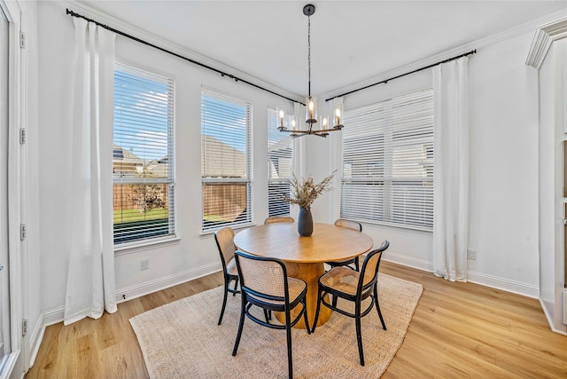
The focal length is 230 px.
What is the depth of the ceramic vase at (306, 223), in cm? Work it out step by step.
Opposite edges: (305, 207), (305, 237)
Physical size ≈ 29.0 cm
Size in the image = 237 − 207 = 30 px
Depth = focal length × physical size / size in the image = 230 × 29.0 / 30 = 222.3 cm
